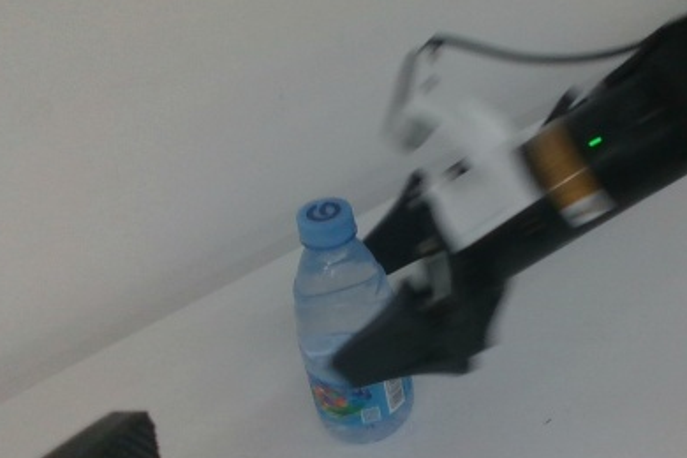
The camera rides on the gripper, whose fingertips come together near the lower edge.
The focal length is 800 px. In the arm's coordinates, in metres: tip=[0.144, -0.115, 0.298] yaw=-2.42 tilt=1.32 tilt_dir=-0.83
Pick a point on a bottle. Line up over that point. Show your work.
Bottle: pixel (340, 302)
Going straight down, the gripper lands: below the image
Offset right in the image ≈ -0.076 m
Offset up in the image ≈ 0.272 m
Image right, in the arm's axes = (cos(yaw), sin(yaw)) = (cos(-2.42), sin(-2.42)) = (-0.751, -0.661)
Image up, in the arm's axes = (-sin(yaw), cos(yaw)) = (0.661, -0.751)
Move = offset right × image right + offset up × image up = -0.076 × (-0.751, -0.661) + 0.272 × (0.661, -0.751) = (0.237, -0.154) m
Goal = tip + move = (0.144, -0.115) + (0.237, -0.154) = (0.381, -0.269) m
Length of the move = √(0.237² + (-0.154)²) = 0.283 m
Lined up already (within 0.02 m)? 0.283 ≥ 0.02, so no
